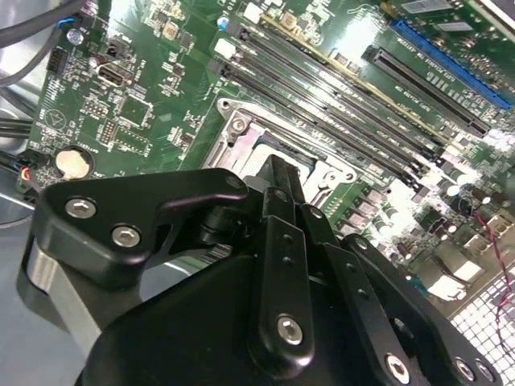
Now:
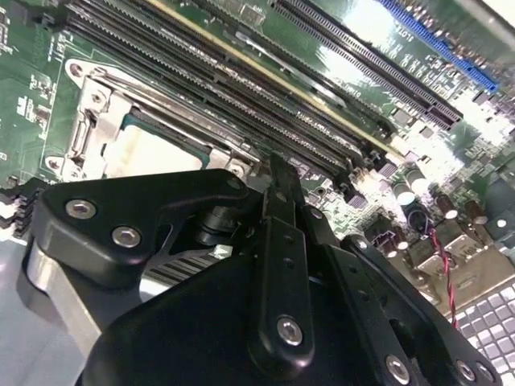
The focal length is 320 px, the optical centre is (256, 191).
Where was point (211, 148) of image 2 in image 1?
[316, 160]
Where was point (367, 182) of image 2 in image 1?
[431, 177]
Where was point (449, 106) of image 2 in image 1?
[481, 121]
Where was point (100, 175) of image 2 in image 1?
hidden
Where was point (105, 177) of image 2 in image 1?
hidden
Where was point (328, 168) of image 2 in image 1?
[399, 170]
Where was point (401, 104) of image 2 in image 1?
[447, 123]
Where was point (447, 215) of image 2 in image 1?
[484, 201]
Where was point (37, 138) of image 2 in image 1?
[176, 159]
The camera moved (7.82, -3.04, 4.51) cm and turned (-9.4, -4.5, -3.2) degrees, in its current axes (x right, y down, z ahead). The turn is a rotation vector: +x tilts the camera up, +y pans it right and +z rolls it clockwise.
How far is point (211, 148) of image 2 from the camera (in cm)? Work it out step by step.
In image 1: (316, 160)
Lens distortion: small
Corrected for the turn = (316, 160) rotated by (9.4, 4.5, 3.2) degrees = (348, 109)
Parallax in x = 348 − 211 = 137 px
Pixels from centre = 348 − 256 = 92 px
Depth = (focal length × move right − pixels from centre × move ahead) ÷ parallax = (320 × 7.82 − 92 × 4.51) ÷ 137 = (2502.4 − 414.92) ÷ 137 = 2087.48 ÷ 137 = 15.2 cm
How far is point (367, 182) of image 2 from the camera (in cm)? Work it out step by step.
In image 1: (431, 177)
Lens distortion: small
Corrected for the turn = (431, 177) rotated by (9.4, 4.5, 3.2) degrees = (471, 133)
Parallax in x = 471 − 367 = 104 px
Pixels from centre = 471 − 256 = 215 px
Depth = (focal length × move right − pixels from centre × move ahead) ÷ parallax = (320 × 7.82 − 215 × 4.51) ÷ 104 = (2502.4 − 969.65) ÷ 104 = 1532.75 ÷ 104 = 14.7 cm
